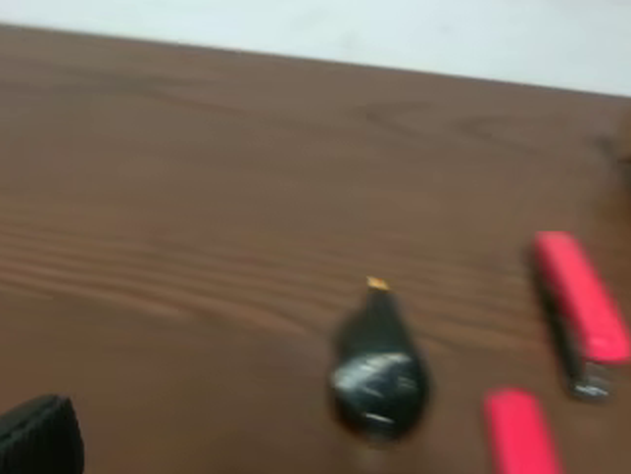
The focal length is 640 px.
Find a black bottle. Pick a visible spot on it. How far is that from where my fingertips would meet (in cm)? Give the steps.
Where the fingertips would meet: pixel (363, 433), depth ≈ 9.5 cm
Black bottle: pixel (381, 373), depth ≈ 28.0 cm
Ahead = object depth − fingertip depth = 28.0 − 9.5 = 18.5 cm
Right of the fingertips ≈ 0.6 cm
Down from the fingertips ≈ 3.9 cm
Straight-line distance = √(ahead² + right² + down²) = √(18.5² + 0.6² + 3.9²) = 18.9 cm
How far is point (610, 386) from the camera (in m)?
0.317
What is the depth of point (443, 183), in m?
0.456
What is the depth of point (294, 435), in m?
0.277
